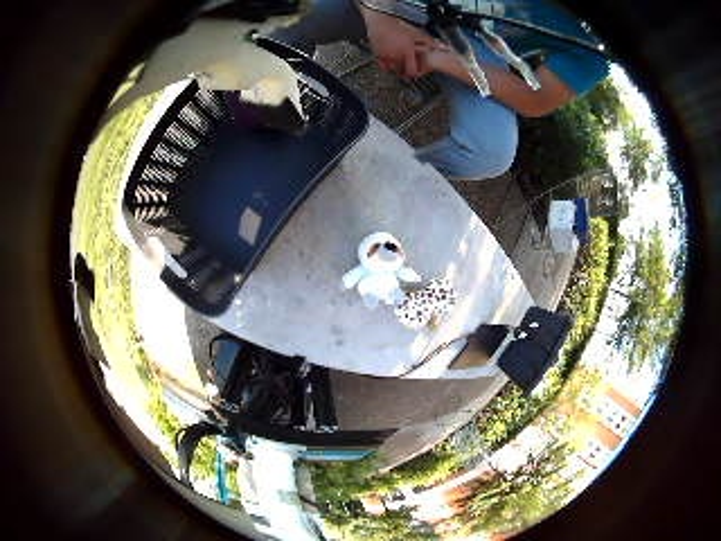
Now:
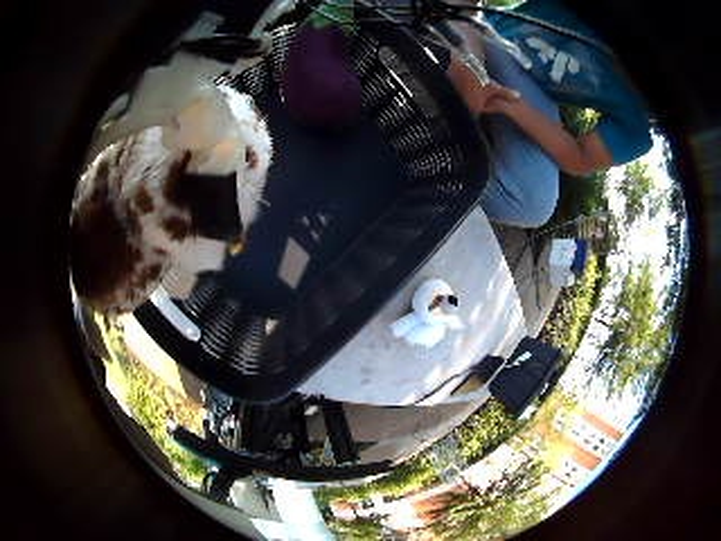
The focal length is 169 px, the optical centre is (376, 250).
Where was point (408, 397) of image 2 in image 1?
[397, 367]
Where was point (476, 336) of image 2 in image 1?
[461, 301]
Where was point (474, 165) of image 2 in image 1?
[361, 118]
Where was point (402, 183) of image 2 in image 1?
[332, 153]
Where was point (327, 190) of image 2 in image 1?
[272, 170]
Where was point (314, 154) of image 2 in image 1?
[260, 147]
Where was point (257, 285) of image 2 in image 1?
[232, 248]
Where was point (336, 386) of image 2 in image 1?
[313, 348]
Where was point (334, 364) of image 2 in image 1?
[304, 321]
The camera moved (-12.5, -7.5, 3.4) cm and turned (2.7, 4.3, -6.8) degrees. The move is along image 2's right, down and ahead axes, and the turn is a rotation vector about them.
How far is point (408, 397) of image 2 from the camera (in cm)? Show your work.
Match in image 1: (397, 367)
Lens distortion: too large to triangulate
Depth by eye ≈ 44.3 cm
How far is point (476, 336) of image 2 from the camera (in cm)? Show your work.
Match in image 1: (461, 301)
Lens distortion: too large to triangulate
Depth by eye ≈ 47.9 cm
